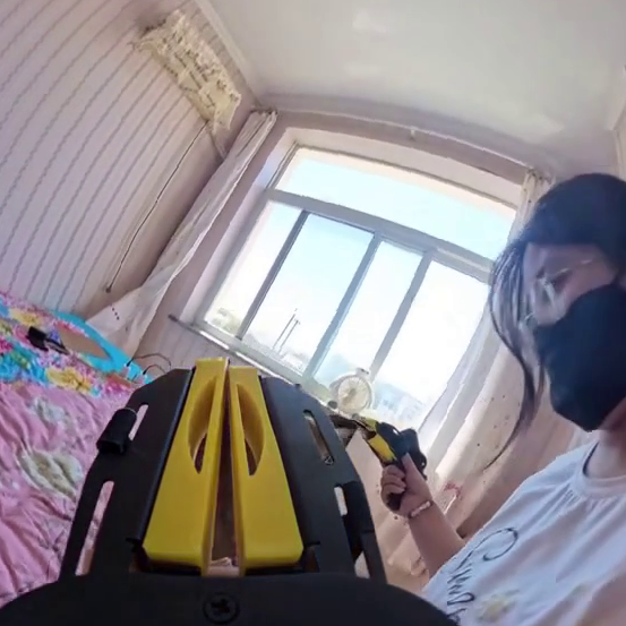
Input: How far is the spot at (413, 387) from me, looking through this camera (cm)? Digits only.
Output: 178.4
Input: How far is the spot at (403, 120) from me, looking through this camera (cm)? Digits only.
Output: 214.7
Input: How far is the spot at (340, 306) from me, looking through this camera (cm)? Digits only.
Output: 211.4
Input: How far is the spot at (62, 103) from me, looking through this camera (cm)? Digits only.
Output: 117.7
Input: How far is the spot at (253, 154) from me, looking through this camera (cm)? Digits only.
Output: 239.8
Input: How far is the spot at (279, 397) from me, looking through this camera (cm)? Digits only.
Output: 9.9
